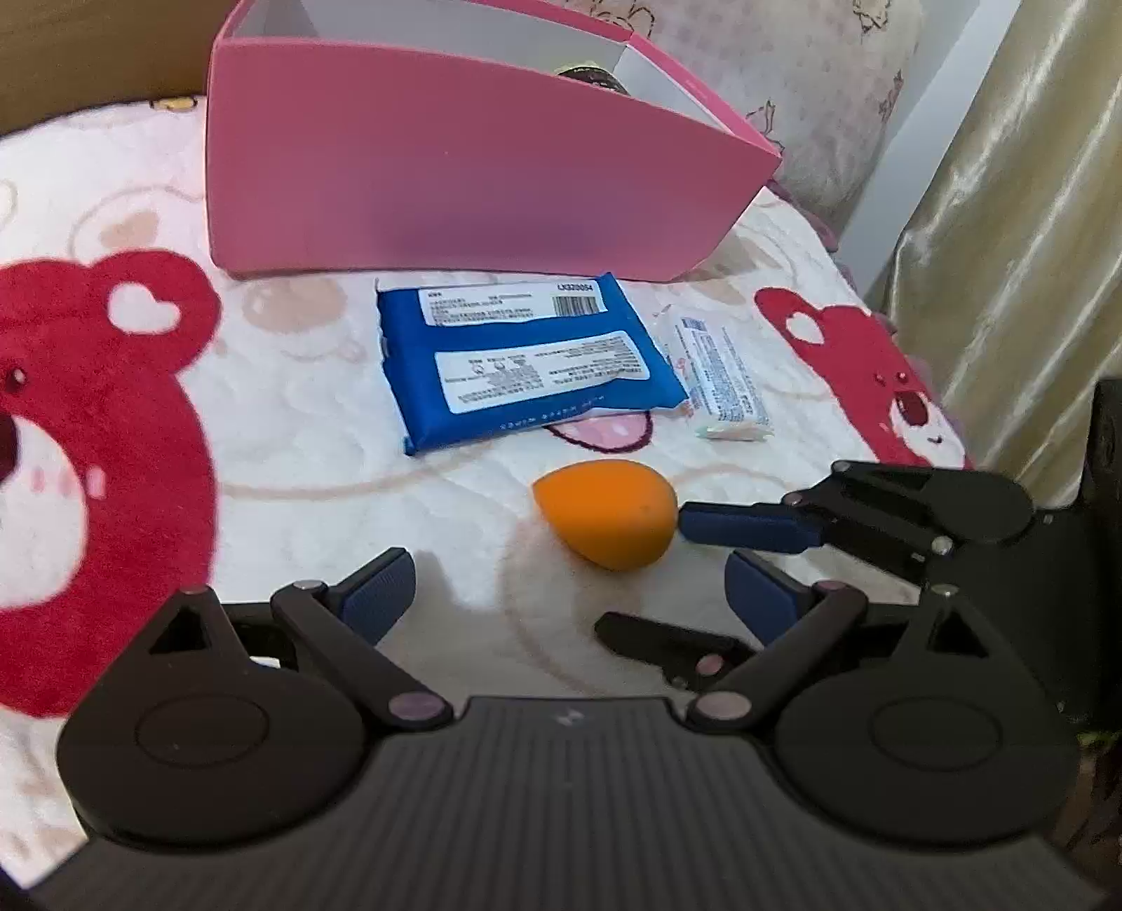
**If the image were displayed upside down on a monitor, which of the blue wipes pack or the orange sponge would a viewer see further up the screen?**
The orange sponge.

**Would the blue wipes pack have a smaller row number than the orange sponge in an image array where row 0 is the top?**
Yes.

